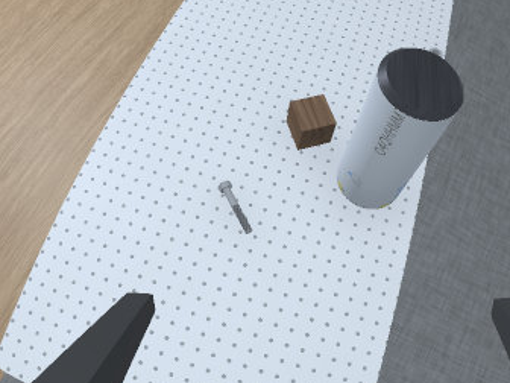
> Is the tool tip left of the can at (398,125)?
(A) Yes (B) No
(A) Yes
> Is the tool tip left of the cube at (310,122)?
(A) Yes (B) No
(B) No
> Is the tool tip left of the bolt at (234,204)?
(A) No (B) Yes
(A) No
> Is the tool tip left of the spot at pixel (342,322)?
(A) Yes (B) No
(A) Yes
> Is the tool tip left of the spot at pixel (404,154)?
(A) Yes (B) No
(A) Yes
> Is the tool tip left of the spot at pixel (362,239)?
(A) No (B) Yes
(B) Yes
